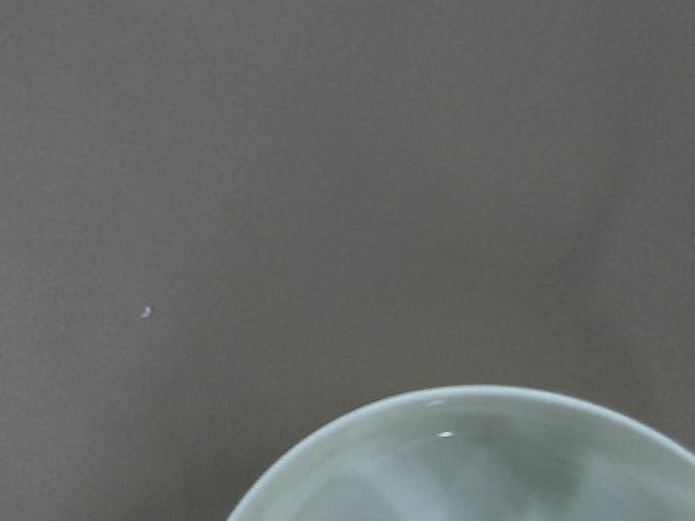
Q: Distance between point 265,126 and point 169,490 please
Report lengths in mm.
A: approx. 100 mm
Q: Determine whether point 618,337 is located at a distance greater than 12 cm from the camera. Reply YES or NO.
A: YES
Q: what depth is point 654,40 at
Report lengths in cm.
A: approx. 17.7 cm
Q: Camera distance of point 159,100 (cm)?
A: approx. 19.1 cm
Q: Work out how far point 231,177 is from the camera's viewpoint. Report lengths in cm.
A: approx. 18.7 cm
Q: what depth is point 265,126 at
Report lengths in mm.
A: approx. 187 mm
